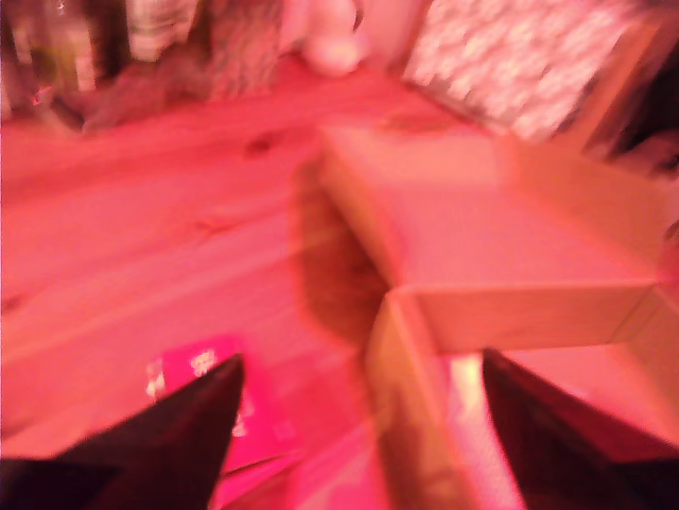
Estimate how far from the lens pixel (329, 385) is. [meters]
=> 0.306
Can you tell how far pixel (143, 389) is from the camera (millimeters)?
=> 282
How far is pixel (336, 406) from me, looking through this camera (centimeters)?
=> 29.5
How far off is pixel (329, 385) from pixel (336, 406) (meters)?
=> 0.016
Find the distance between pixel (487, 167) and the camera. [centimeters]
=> 48.7
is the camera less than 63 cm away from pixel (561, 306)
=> yes
